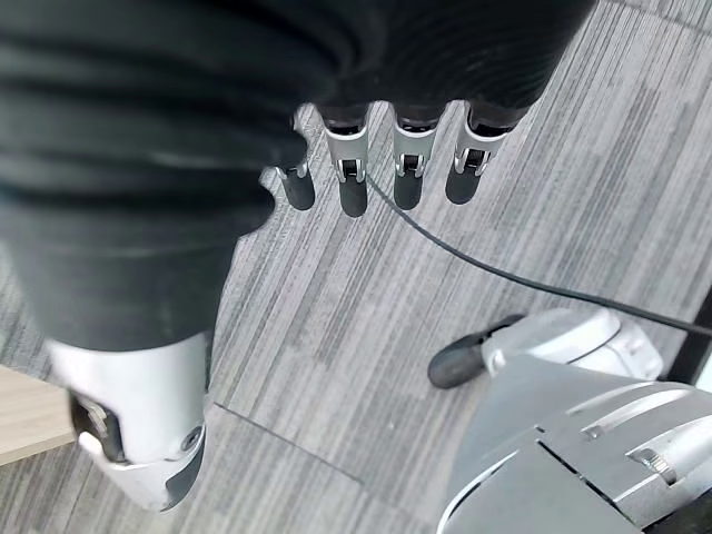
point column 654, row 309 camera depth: 54.6 centimeters
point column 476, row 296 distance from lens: 57.6 centimeters
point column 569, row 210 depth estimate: 56.6 centimeters
